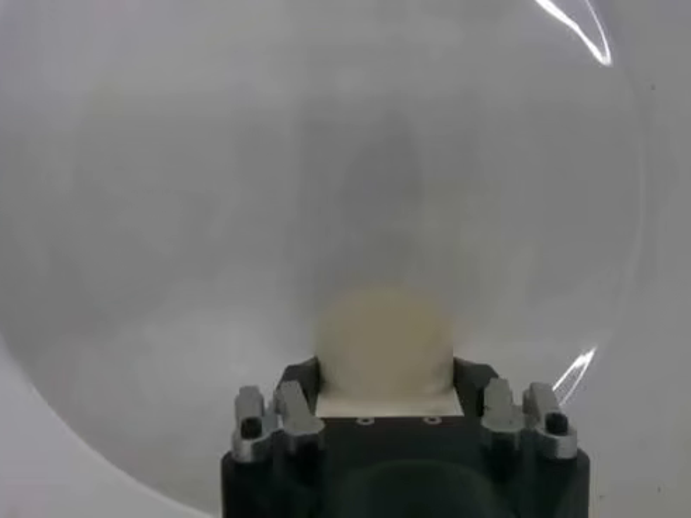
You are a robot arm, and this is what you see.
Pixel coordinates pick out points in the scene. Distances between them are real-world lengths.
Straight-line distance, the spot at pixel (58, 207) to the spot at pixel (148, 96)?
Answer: 0.062 m
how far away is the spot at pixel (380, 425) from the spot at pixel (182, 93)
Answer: 0.167 m
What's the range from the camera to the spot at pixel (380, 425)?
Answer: 0.161 m
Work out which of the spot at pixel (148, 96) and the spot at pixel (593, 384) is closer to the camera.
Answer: The spot at pixel (148, 96)
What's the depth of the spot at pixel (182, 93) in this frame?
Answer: 0.214 m
